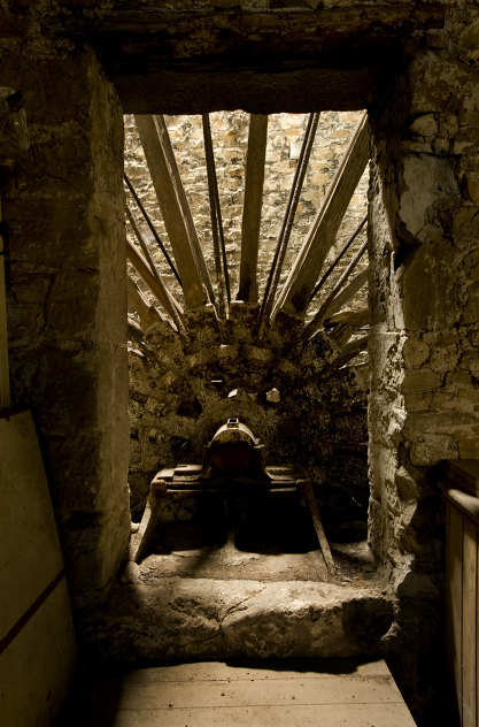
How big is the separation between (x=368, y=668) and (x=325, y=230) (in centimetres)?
275

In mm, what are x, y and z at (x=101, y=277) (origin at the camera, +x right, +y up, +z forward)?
(-492, 306, 1506)

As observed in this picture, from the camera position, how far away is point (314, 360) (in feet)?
11.2

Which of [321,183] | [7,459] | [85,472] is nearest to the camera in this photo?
[7,459]

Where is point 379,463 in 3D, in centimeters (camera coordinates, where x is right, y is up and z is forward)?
(58, -41, 175)

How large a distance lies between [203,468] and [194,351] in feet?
3.88

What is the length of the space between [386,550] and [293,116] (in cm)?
630

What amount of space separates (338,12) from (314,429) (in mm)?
2625

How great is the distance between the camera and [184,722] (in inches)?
49.6

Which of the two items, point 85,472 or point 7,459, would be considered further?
point 85,472

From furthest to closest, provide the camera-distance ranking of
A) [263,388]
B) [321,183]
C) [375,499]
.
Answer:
1. [321,183]
2. [263,388]
3. [375,499]

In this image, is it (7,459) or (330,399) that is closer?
(7,459)

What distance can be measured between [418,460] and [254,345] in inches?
80.3

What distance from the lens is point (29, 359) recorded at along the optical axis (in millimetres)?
1467

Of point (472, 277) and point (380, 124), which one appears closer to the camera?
point (472, 277)

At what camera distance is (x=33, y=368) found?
147cm

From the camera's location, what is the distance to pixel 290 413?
337cm

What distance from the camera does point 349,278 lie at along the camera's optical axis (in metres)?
6.38

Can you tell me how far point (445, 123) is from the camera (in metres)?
1.45

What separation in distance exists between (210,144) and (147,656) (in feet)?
9.17

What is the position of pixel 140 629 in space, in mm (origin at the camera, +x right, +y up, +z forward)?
(-351, -945, 1498)

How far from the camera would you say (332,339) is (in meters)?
3.45

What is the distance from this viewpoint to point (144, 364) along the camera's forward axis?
11.3 feet
